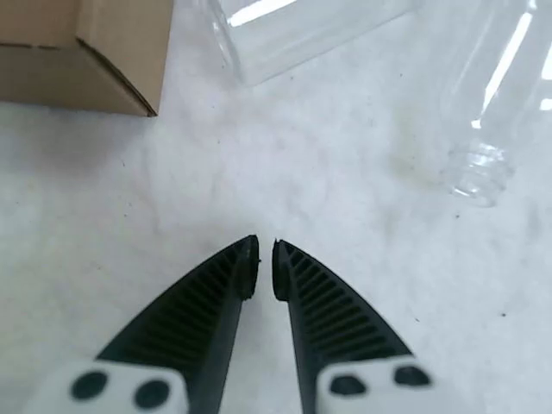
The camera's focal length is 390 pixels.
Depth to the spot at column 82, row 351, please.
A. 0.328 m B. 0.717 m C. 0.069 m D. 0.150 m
D. 0.150 m
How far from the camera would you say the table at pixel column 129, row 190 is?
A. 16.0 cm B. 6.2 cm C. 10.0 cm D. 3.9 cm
A. 16.0 cm
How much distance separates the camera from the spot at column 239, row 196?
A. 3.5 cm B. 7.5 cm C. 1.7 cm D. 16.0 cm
D. 16.0 cm
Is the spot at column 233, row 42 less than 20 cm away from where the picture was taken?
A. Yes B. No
A. Yes
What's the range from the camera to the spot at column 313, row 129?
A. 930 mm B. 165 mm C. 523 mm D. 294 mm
B. 165 mm
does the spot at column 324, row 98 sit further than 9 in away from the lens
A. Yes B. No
B. No
